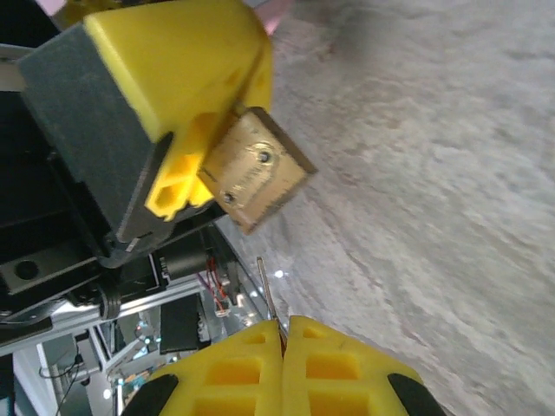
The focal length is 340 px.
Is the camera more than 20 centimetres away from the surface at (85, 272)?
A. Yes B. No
B.
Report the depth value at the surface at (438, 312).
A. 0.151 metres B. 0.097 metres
B.
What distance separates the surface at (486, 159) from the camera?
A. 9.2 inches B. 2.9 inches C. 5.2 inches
B.
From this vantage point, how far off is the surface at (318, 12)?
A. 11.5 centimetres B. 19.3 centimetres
A.
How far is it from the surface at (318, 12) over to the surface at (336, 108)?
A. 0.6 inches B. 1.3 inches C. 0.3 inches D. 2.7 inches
B.
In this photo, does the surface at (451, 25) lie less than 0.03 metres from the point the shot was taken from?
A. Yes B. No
B.
